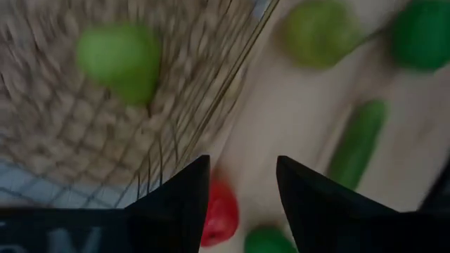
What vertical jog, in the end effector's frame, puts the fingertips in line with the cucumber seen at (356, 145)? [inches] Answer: down: 2.7
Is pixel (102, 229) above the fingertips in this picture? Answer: no
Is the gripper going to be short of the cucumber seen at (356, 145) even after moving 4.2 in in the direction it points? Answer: yes
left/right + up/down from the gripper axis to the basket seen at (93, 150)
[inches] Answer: left: 7.1, then down: 2.7
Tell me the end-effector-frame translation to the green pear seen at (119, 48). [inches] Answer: left: 4.3, then up: 2.1, then forward: 5.0
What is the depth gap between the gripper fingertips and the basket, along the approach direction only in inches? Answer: 6.5
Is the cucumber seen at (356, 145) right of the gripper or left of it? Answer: right
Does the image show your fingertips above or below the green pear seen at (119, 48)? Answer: below
